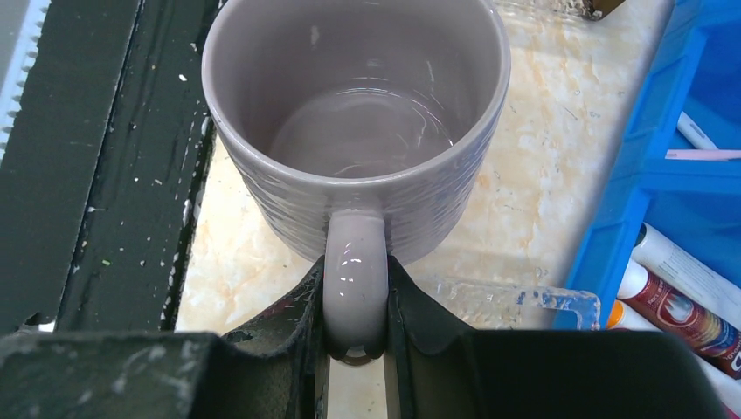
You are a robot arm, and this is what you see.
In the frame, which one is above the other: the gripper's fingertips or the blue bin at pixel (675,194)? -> the blue bin at pixel (675,194)
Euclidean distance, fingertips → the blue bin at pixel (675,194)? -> 9.4 inches
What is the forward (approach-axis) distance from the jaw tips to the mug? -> 3.0 inches
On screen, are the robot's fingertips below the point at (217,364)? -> no
